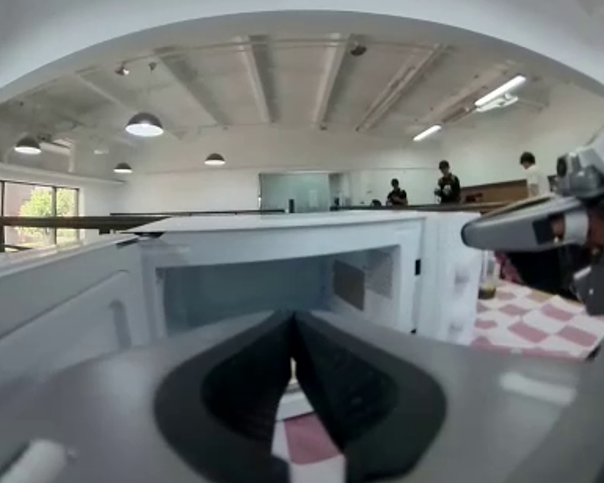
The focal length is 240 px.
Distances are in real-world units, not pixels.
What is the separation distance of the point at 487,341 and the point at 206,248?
534 millimetres

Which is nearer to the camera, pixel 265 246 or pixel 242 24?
pixel 265 246

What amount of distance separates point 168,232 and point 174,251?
18 mm

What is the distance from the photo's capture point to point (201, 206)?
4.380 metres

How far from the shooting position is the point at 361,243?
0.268 meters

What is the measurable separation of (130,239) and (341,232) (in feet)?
0.651

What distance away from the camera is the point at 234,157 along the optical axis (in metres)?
4.331

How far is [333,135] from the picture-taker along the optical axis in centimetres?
445.8

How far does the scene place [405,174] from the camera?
4.732 metres

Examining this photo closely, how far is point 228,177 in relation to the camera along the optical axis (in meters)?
4.374

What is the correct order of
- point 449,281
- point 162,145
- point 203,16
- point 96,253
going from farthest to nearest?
point 162,145 > point 203,16 > point 449,281 > point 96,253

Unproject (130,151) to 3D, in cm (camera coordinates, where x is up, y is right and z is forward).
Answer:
(180.0, -364.7, 403.6)

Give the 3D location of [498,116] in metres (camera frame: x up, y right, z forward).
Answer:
(2.409, 4.226, 3.775)

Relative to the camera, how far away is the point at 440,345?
7.1 centimetres

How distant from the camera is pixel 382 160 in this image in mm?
4642

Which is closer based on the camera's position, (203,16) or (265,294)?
(265,294)

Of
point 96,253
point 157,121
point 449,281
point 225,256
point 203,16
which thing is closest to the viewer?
point 96,253

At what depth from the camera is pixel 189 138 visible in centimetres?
415.9

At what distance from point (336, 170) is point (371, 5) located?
3641 mm

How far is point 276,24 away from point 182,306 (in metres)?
1.506

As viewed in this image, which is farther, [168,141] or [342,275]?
[168,141]

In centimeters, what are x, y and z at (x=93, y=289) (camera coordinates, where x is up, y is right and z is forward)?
(-3.3, -11.8, 10.9)

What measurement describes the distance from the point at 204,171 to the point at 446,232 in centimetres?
474.6
